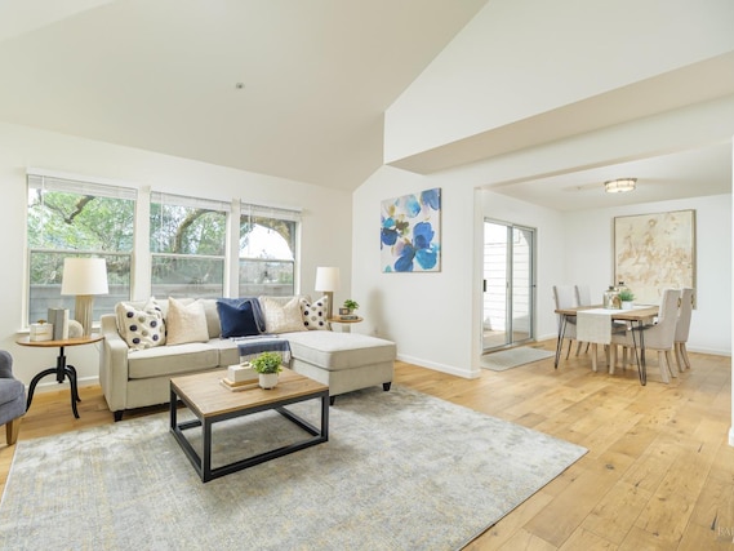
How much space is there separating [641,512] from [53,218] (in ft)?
16.1

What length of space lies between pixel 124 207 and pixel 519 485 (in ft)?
13.9

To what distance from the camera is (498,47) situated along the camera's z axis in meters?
3.14

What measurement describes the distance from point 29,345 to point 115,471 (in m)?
1.42

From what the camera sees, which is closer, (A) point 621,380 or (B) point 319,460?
(B) point 319,460

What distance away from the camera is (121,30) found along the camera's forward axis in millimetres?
2651

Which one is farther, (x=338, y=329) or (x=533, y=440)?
(x=338, y=329)

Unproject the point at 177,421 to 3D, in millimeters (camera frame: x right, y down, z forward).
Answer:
(-1452, 1113, 2734)

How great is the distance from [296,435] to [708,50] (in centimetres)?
347

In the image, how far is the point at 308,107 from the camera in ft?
12.6

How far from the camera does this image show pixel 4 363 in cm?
229

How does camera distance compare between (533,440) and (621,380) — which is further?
(621,380)

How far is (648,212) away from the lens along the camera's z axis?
636cm

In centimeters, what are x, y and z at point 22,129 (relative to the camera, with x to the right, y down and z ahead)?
(-311, -132, 316)

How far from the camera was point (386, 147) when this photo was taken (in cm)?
405

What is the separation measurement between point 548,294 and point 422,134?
455 centimetres

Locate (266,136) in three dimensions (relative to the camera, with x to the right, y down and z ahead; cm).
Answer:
(-115, -158, 411)

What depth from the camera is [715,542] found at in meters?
1.66

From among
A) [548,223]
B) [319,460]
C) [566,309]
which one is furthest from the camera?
[548,223]

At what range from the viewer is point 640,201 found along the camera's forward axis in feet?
20.8

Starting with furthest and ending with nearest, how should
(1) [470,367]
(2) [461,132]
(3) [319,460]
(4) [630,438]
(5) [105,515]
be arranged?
(1) [470,367], (2) [461,132], (4) [630,438], (3) [319,460], (5) [105,515]

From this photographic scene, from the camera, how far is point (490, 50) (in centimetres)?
319

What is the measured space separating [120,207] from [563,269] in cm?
737
